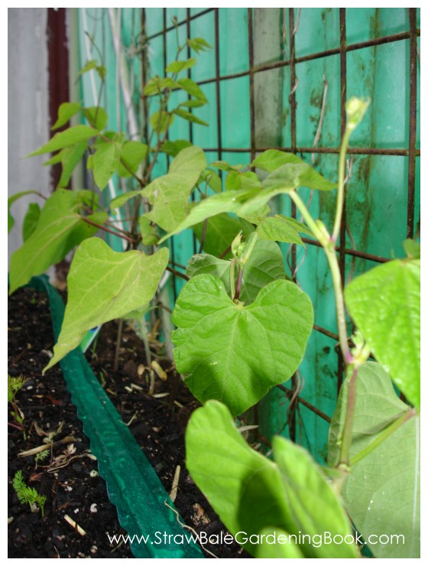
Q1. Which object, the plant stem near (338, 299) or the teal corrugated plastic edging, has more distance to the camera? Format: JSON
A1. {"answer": "teal corrugated plastic edging"}

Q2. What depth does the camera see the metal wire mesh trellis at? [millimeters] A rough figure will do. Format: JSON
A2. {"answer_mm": 772}

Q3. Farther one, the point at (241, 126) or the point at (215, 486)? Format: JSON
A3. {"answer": "point at (241, 126)"}

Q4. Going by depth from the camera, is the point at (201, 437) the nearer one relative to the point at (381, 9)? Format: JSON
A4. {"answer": true}

